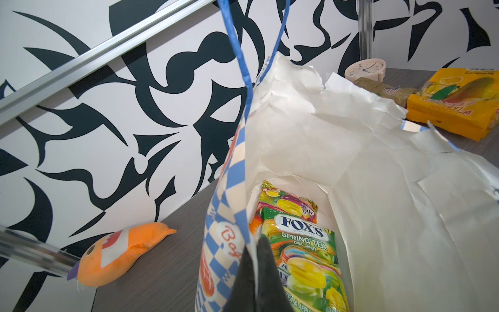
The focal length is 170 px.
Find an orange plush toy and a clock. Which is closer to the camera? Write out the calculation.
Orange plush toy: at (111, 256), depth ≈ 41.0 cm
Clock: at (369, 68), depth ≈ 60.4 cm
Depths: 41.0 < 60.4
Closer: orange plush toy
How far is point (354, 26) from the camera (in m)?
0.657
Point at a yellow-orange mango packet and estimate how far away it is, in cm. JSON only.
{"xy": [456, 101], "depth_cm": 36.6}
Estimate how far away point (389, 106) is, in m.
0.181
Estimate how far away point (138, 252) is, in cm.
43.7
